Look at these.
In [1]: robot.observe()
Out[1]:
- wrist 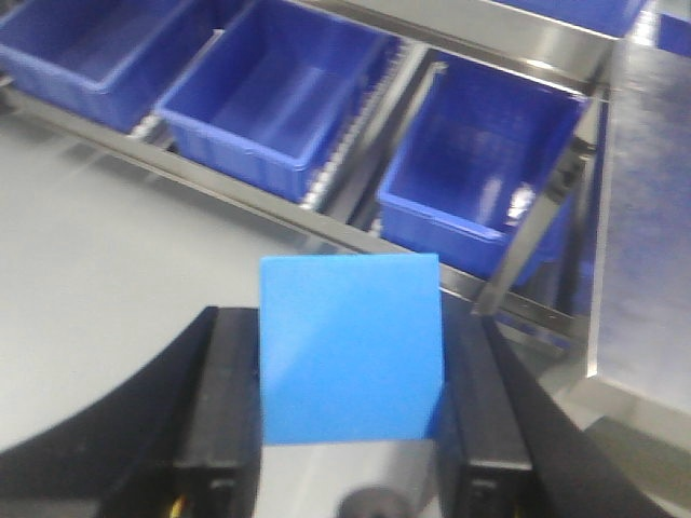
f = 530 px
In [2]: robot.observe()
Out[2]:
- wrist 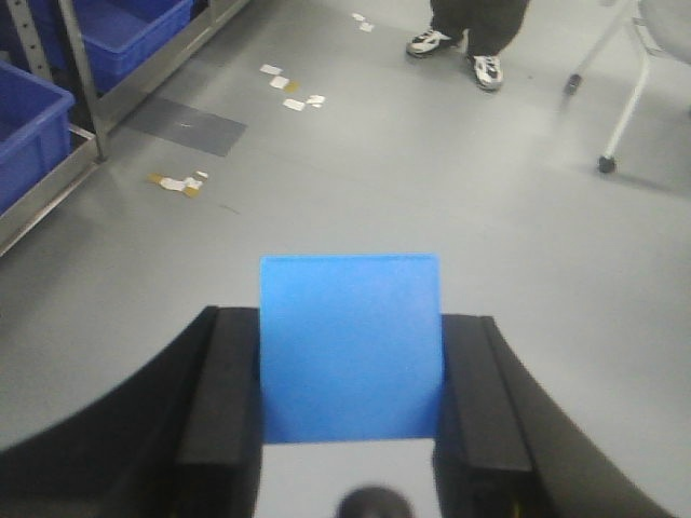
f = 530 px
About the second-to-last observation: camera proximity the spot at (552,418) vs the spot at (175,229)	The spot at (552,418)
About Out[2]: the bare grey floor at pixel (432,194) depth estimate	64 in
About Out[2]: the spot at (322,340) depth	4 in
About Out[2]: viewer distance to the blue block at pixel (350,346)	4 in
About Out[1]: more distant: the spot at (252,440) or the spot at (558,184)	The spot at (558,184)
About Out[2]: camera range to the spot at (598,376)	51 in
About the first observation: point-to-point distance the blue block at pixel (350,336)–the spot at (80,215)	52 in
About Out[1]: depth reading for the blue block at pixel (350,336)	4 in
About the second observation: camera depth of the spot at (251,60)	77 in
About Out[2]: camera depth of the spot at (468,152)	69 in
